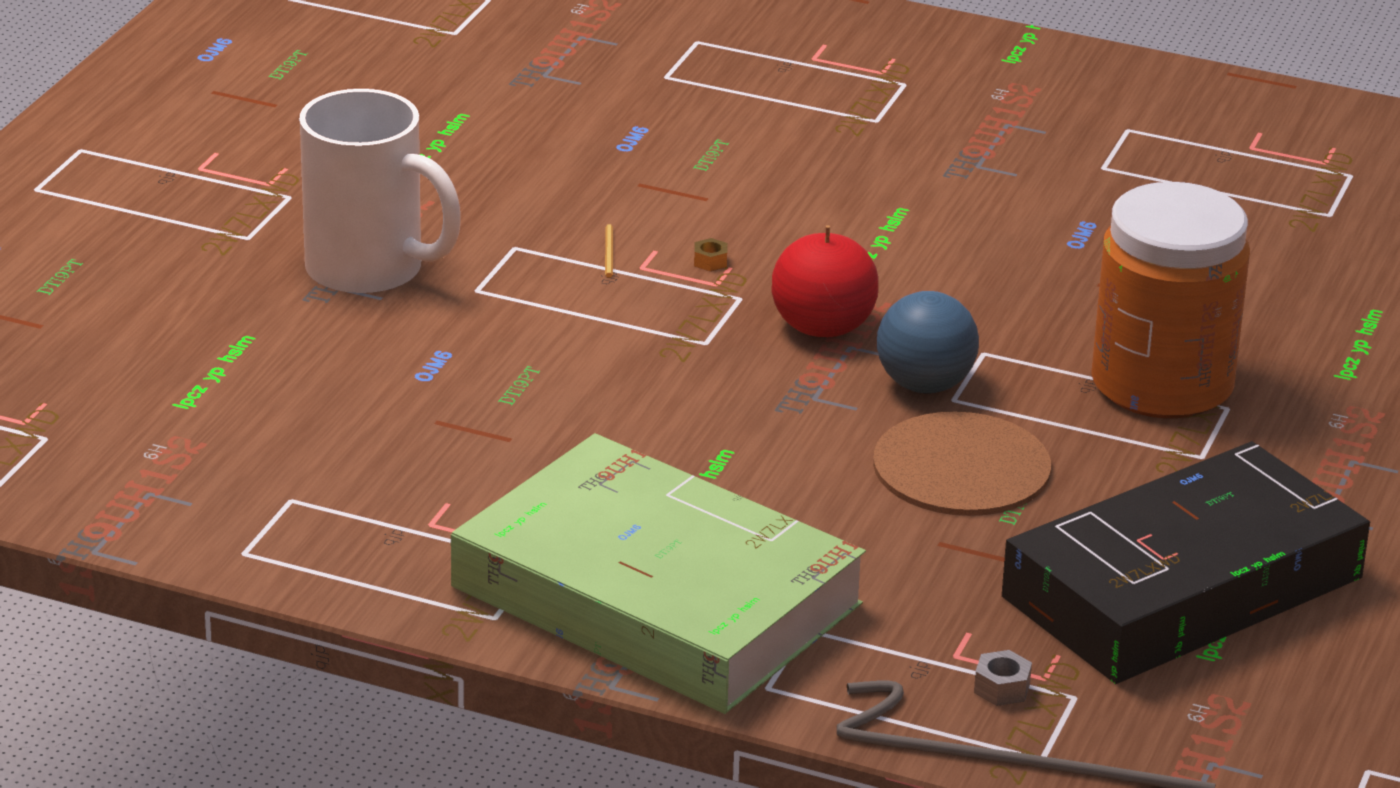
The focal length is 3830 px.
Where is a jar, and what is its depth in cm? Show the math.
Pixel: (1171, 300)
Edge pixels: (1157, 417), (1183, 183)
Size in the image = sqrt((1183 - 1157)**2 + (417 - 183)**2) = 235 px
Real size ~ 13.0 cm
Distance from the camera = focal length * real size / size in the image = 3830 * 13.0 / 235 = 211.9 cm
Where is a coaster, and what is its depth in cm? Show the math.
Pixel: (962, 463)
Edge pixels: (873, 464), (1050, 464)
Size in the image = 1050 - 873 = 177 px
Real size ~ 9.6 cm
Distance from the camera = focal length * real size / size in the image = 3830 * 9.6 / 177 = 207.7 cm
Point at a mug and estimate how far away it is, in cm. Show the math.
Pixel: (368, 192)
Edge pixels: (377, 90), (384, 289)
Size in the image = sqrt((384 - 377)**2 + (289 - 90)**2) = 199 px
Real size ~ 11.5 cm
Distance from the camera = focal length * real size / size in the image = 3830 * 11.5 / 199 = 221.3 cm
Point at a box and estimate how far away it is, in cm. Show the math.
Pixel: (1184, 560)
Edge pixels: (1035, 622), (1339, 500)
Size in the image = sqrt((1339 - 1035)**2 + (622 - 500)**2) = 328 px
Real size ~ 17.7 cm
Distance from the camera = focal length * real size / size in the image = 3830 * 17.7 / 328 = 206.7 cm
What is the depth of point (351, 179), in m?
2.170
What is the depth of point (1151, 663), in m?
1.916
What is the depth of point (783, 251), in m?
2.175
